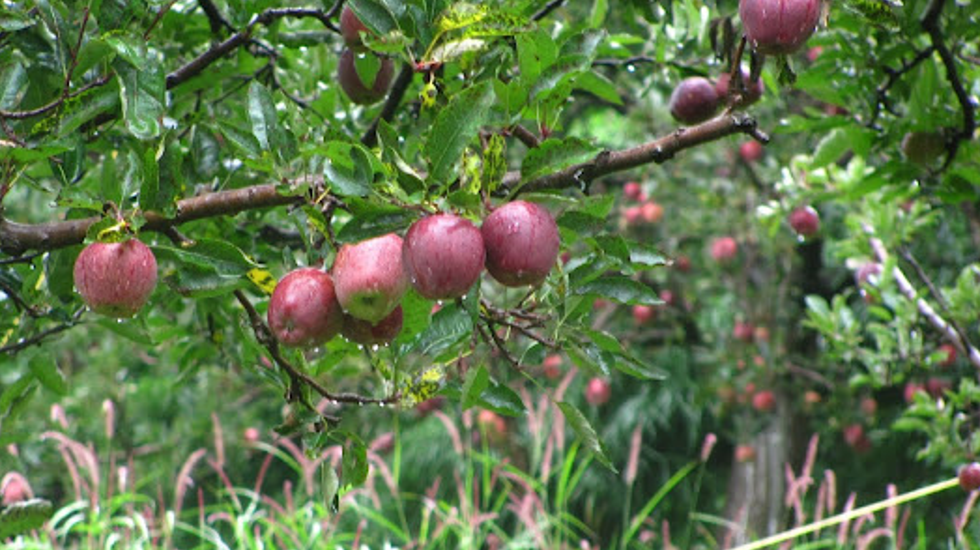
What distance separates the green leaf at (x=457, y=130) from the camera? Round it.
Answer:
about 5 feet
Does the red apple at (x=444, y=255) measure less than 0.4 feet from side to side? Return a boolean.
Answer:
true
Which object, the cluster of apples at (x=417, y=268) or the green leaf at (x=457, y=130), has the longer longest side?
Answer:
the cluster of apples
